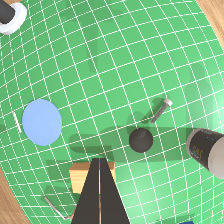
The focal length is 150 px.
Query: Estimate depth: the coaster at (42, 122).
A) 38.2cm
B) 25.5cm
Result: B
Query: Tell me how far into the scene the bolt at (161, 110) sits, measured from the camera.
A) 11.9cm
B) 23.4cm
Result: B
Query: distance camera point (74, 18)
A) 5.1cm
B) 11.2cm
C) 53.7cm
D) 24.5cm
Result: D
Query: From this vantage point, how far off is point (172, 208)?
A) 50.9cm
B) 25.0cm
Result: B
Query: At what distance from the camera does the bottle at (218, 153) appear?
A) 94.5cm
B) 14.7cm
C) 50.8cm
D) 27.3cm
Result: B
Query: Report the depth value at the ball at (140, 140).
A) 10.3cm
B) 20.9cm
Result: B
